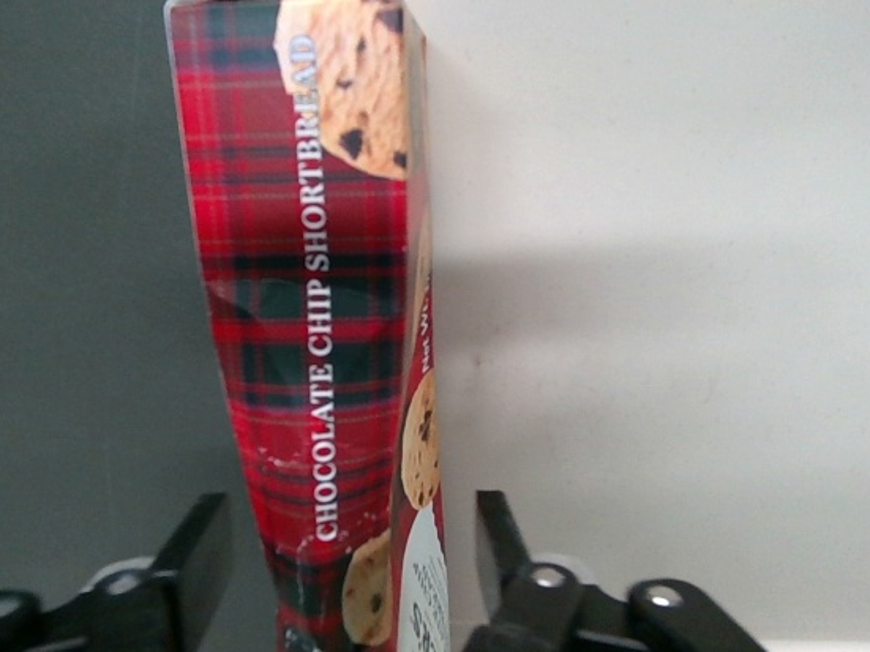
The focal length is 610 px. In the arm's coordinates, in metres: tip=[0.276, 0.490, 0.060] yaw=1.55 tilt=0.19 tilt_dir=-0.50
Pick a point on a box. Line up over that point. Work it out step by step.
Box: at (300, 82)
Spot straight below the gripper: (345, 507)
Offset right in the picture ≈ 0.003 m
Offset up in the picture ≈ 0.105 m
Picture right, in the arm's axes = (cos(yaw), sin(yaw)) = (cos(1.55), sin(1.55)) = (0.021, 1.000)
Picture up, in the arm's axes = (-sin(yaw), cos(yaw)) = (-1.000, 0.021)
Move = offset right * picture right + offset up * picture up = 0.003 * (0.021, 1.000) + 0.105 * (-1.000, 0.021) = (-0.105, 0.005) m
New position = tip + move = (0.276, 0.490) + (-0.105, 0.005) = (0.171, 0.495) m
Distance to move = sqrt((-0.105)^2 + 0.005^2) = 0.105 m
Lined up to begin with (within 0.02 m)? 0.105 >= 0.02, so no
